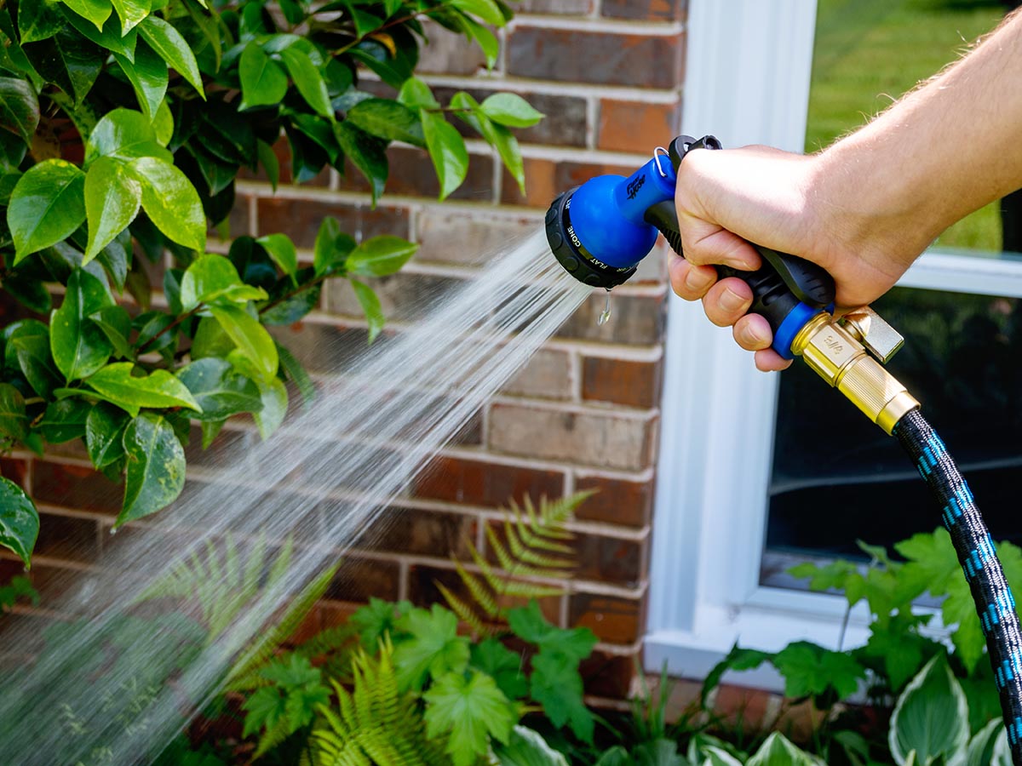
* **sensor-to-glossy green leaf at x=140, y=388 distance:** 1.24 meters
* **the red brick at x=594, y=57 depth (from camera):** 1.79 meters
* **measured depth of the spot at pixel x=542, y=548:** 1.97 meters
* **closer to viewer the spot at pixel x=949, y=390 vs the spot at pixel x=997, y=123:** the spot at pixel x=997, y=123
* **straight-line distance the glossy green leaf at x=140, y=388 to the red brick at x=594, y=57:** 0.75 meters
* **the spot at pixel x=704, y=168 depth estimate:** 1.25 meters
